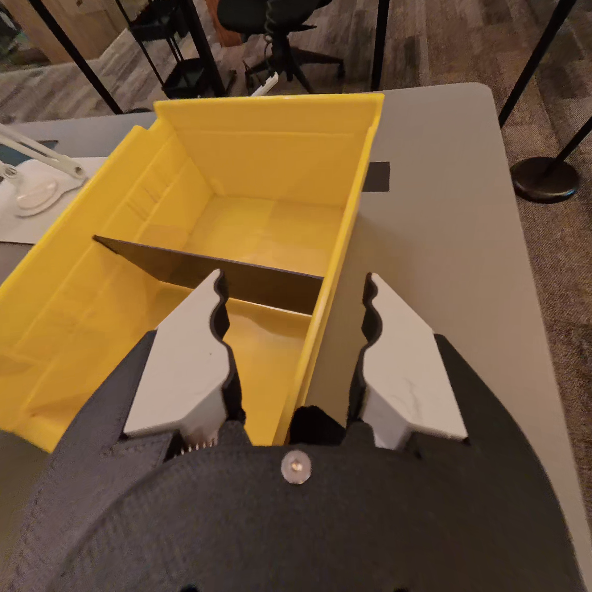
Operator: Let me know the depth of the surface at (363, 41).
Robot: 175.4 cm
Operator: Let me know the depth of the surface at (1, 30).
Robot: 294.5 cm
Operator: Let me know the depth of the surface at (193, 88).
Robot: 167.5 cm
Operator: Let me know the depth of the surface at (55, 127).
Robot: 47.8 cm
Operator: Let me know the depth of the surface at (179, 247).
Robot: 28.1 cm
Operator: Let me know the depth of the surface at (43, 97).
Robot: 226.3 cm
